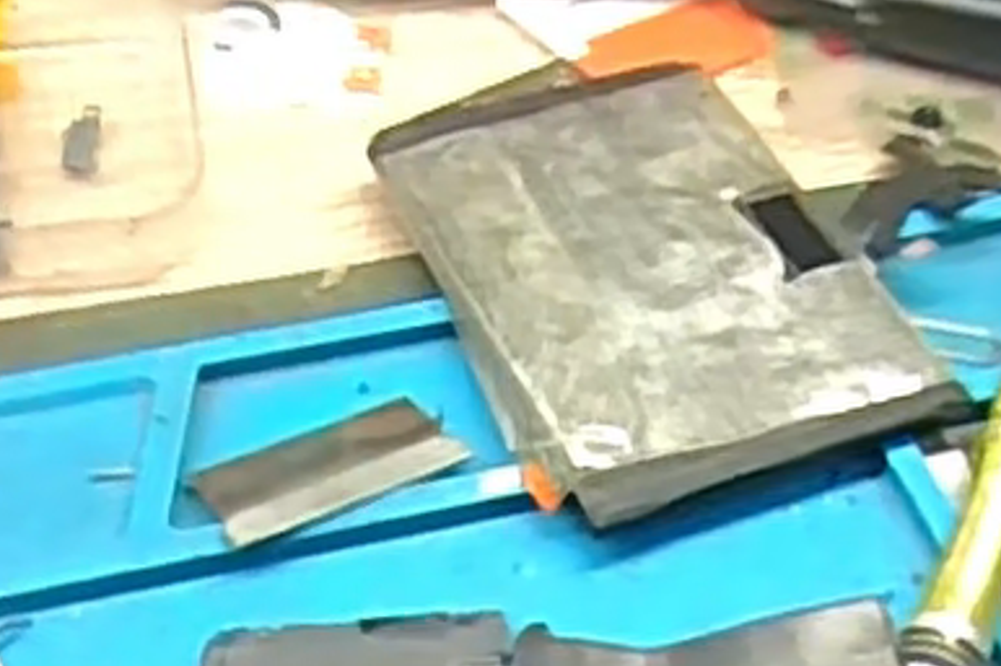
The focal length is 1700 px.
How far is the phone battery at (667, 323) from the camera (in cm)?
27.3
